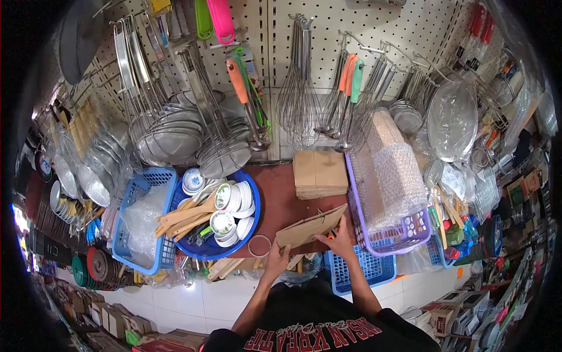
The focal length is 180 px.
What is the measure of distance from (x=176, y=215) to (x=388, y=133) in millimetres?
691

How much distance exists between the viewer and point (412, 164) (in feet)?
1.267

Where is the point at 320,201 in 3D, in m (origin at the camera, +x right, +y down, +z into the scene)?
(0.130, 0.097, 0.724)

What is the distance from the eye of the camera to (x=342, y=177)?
0.686 metres

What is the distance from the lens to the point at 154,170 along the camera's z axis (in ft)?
1.966

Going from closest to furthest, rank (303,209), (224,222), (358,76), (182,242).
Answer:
(358,76), (182,242), (224,222), (303,209)

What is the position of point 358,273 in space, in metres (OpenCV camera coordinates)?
(0.196, 0.268, 0.428)

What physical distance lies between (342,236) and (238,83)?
474 millimetres

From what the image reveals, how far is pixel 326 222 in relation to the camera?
18.84 inches

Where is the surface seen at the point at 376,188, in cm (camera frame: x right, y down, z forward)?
(26.3, 3.3, 49.0)

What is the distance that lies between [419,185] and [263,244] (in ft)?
1.777

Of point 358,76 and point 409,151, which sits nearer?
point 358,76

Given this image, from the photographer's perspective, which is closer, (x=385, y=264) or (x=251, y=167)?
(x=251, y=167)

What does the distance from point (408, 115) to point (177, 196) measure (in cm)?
84.6

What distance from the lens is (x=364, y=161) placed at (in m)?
0.567

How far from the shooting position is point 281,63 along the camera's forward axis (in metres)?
0.395

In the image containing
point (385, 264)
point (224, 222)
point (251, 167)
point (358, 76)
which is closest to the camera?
point (358, 76)

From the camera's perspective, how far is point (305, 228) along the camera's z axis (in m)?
0.461

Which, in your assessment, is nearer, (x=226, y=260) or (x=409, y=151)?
(x=409, y=151)

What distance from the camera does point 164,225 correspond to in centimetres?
44.8

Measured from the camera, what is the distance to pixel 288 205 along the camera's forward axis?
71.2 centimetres

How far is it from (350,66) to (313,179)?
437mm

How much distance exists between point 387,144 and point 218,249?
0.615 metres
